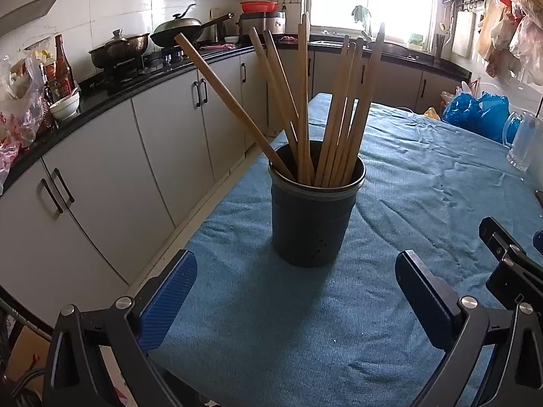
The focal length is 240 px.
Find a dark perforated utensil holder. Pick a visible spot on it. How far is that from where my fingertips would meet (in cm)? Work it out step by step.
Where the fingertips would meet: at (296, 244), depth ≈ 13.1 cm
Dark perforated utensil holder: at (313, 218), depth ≈ 18.1 cm
Forward = object depth - fingertip depth = 18.1 - 13.1 = 5.0 cm
Right of the fingertips ≈ 1.3 cm
Down from the fingertips ≈ -0.7 cm
Total distance = √(forward² + right² + down²) = √(5.0² + 1.3² + (-0.7)²) = 5.2 cm
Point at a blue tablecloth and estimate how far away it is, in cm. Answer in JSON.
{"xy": [414, 196], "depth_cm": 31.9}
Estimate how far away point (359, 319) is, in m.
0.179
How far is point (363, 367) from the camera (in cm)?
14.3
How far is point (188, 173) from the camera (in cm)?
107.5
